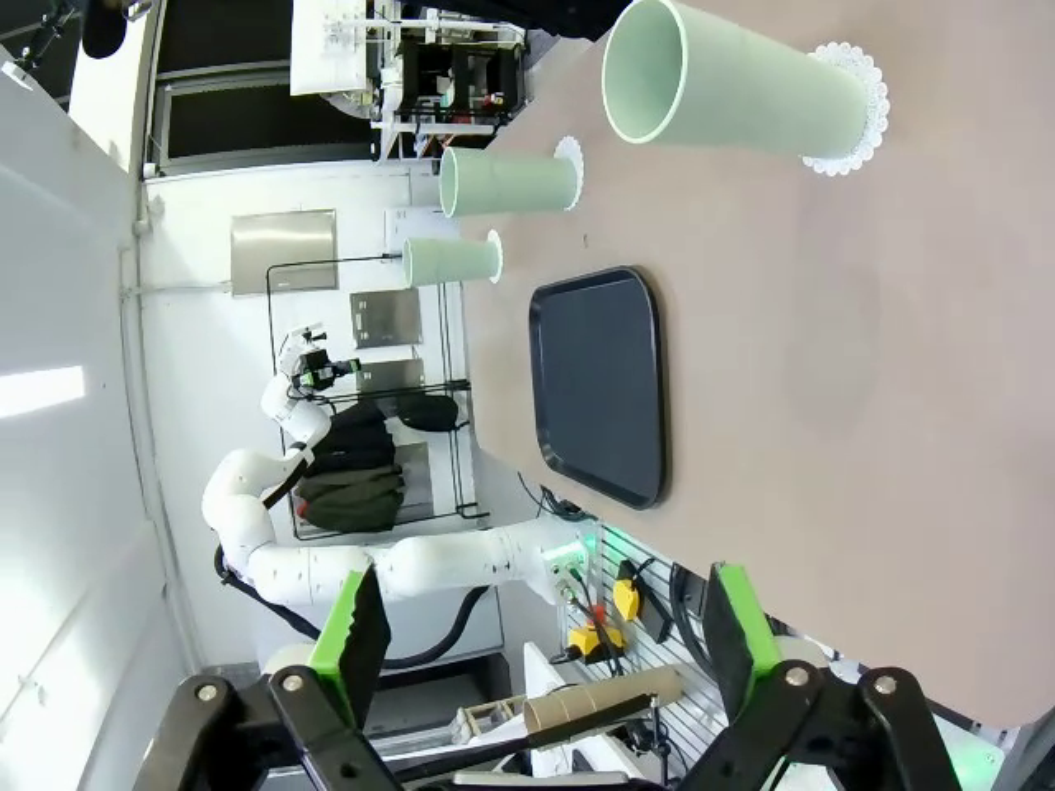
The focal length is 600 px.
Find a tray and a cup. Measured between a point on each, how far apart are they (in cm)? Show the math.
Tray: pixel (595, 322), depth ≈ 71.2 cm
Cup: pixel (689, 78), depth ≈ 25.3 cm
Gap across the image ≈ 5.3 cm
Depth gap = 71.2 − 25.3 = 45.9 cm
Total distance = √(gap across the image² + depth gap²) = √(5.3² + 45.9²) = 46.2 cm
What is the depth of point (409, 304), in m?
4.451
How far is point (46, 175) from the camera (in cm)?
241.0
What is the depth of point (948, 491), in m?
0.299
